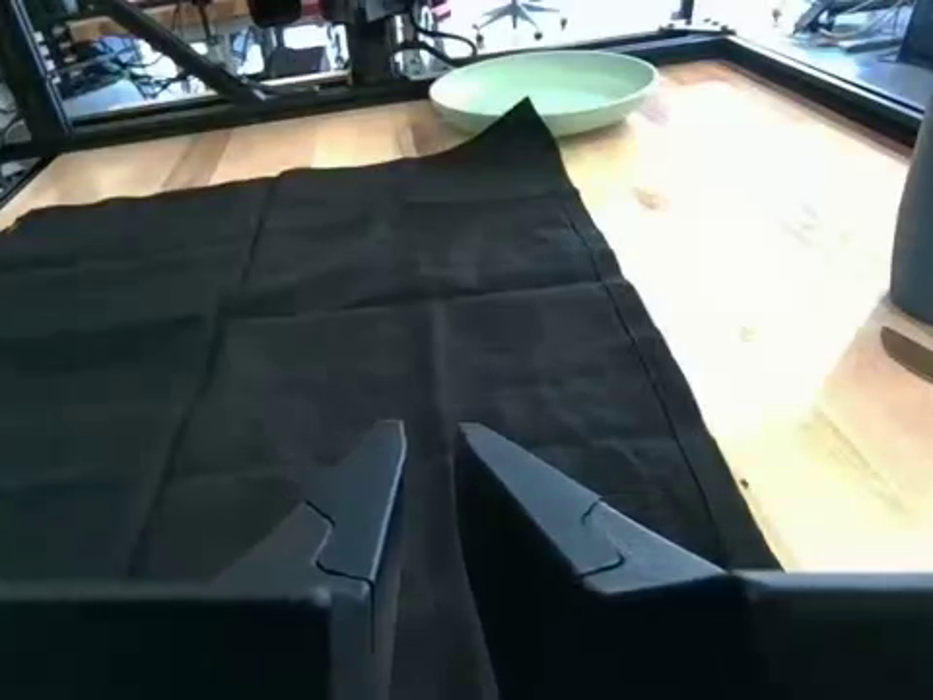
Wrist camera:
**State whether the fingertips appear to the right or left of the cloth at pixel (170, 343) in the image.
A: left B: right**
B

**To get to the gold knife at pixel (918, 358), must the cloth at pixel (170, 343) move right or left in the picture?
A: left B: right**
B

